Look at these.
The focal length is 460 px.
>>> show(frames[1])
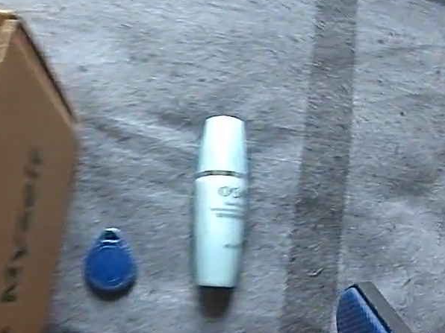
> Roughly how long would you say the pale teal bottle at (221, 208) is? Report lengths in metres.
0.088 m
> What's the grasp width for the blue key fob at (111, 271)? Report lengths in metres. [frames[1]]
0.028 m
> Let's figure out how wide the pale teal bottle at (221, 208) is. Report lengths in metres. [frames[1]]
0.026 m
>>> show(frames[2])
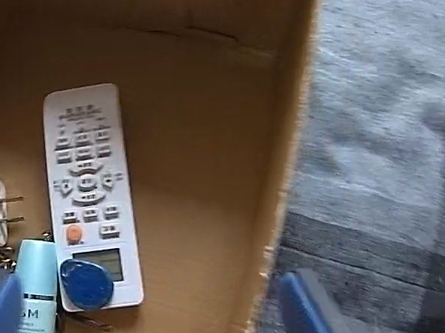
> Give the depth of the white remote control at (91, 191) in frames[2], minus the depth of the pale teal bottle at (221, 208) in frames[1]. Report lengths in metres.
0.039 m
